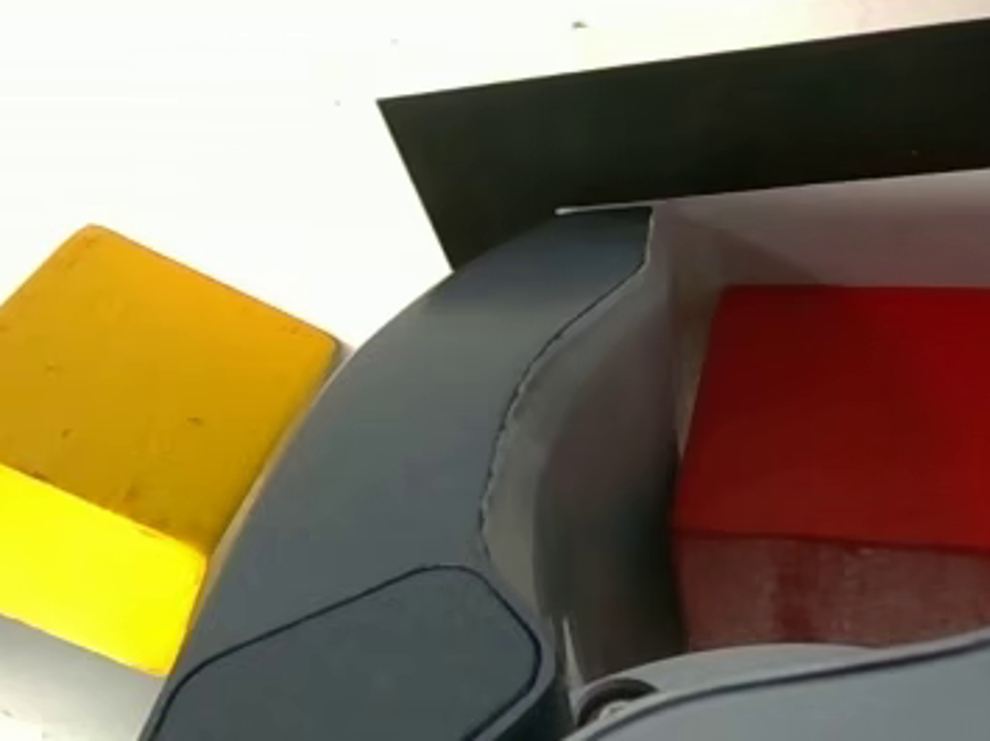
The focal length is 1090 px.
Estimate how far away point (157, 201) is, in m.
0.15
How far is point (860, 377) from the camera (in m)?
0.13
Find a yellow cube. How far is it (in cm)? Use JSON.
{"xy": [82, 455], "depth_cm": 13.4}
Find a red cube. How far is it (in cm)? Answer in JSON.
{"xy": [868, 477], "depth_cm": 11.5}
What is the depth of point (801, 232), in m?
0.13
